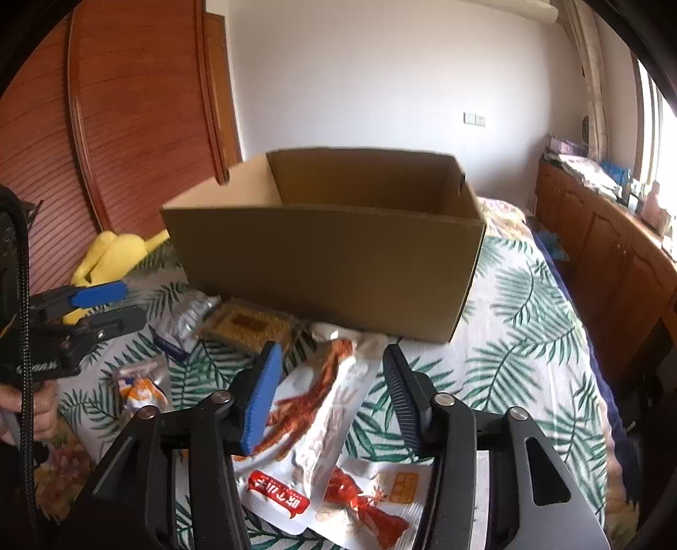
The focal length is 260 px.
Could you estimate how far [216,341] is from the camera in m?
0.239

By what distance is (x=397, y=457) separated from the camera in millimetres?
145

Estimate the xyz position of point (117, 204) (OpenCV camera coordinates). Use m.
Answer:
(-0.753, -0.269, 0.657)

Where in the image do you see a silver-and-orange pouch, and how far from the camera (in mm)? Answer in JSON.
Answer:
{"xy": [137, 387], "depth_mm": 174}

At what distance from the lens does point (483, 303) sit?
25.3cm

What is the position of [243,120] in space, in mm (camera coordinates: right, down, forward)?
(-764, -1394, 1870)

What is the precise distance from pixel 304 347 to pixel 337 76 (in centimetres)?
200.5

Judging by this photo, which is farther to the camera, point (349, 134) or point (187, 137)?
point (349, 134)

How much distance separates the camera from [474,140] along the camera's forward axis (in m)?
1.506

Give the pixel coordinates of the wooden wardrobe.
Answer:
(127, 127)

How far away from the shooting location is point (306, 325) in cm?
23.9

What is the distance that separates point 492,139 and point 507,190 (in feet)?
1.400

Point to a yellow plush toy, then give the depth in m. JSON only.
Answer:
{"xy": [114, 254], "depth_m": 0.545}

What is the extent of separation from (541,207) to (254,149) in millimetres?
2422

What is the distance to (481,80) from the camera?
119.7cm

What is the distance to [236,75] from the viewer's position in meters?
1.592

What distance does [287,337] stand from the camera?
22.0cm

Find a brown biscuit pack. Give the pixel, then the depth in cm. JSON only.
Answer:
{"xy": [249, 326], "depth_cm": 23.0}

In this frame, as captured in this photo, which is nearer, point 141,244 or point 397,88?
point 141,244

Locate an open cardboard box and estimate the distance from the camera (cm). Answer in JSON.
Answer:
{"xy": [330, 262], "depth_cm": 19.7}

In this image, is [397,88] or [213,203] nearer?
[213,203]

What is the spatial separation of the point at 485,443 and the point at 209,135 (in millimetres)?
1383
